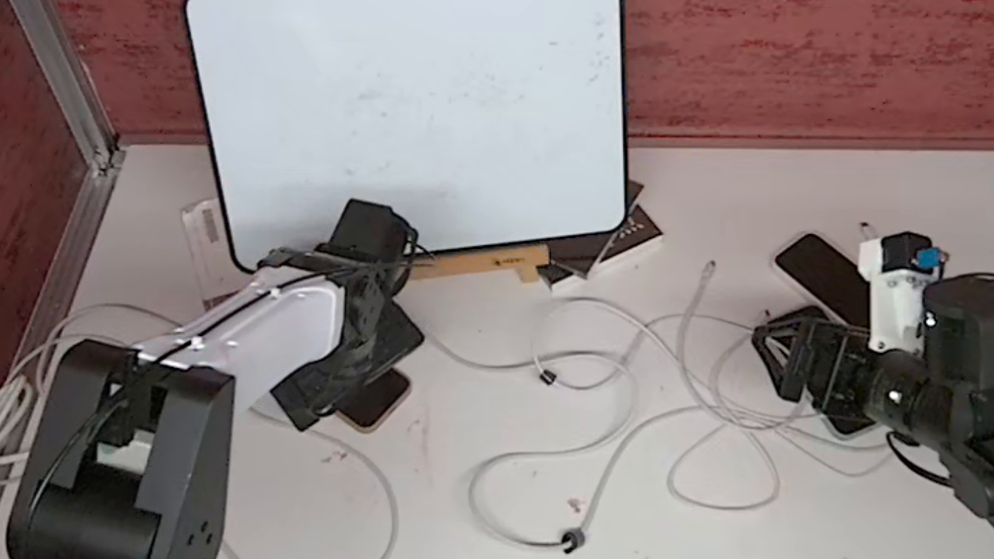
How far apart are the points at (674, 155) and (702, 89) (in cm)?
9.4
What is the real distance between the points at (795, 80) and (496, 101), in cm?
40.6
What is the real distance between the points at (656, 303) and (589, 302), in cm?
7.7
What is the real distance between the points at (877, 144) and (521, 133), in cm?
50.1
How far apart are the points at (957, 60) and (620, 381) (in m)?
0.560
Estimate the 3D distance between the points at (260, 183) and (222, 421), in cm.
51.2
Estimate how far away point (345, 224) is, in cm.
81.5
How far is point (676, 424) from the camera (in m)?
0.999
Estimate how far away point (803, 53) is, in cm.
116.9
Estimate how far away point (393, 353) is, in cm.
90.5
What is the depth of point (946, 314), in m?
0.651
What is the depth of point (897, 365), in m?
0.736
